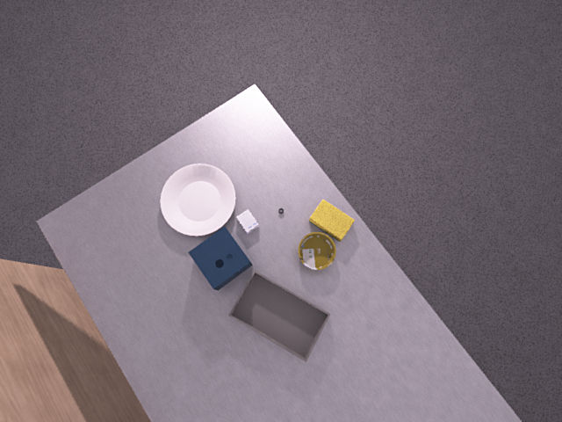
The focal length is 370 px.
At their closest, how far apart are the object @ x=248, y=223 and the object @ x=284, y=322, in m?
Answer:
0.099 m
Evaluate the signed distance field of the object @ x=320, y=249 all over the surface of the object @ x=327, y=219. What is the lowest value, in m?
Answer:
0.009 m
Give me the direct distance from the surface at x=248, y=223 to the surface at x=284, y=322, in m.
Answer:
0.261 m
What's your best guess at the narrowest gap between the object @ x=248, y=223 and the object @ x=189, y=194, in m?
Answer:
0.014 m
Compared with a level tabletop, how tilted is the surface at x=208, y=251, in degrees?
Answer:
0 degrees
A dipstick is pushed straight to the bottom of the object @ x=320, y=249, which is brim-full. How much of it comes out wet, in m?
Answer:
0.026 m
